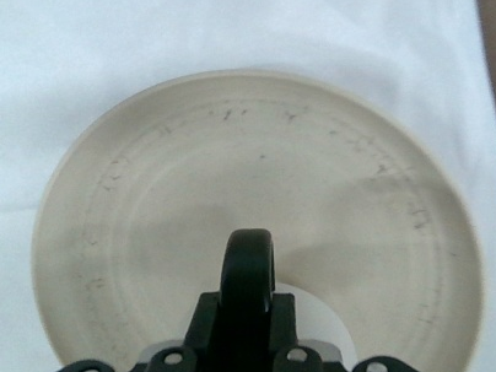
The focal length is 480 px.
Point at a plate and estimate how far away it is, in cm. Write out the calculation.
Position in the image: (205, 156)
Opposite edges: (38, 215), (473, 234)
Size in pixels = √((473 - 38)² + (234 - 215)²) = 435 px
Actual size ≈ 22.6 cm
Depth = focal length · actual size / size in pixels = 480 · 22.6 / 435 = 24.9 cm
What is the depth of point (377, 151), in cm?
23.2
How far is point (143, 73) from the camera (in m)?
0.240
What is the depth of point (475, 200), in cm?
23.6
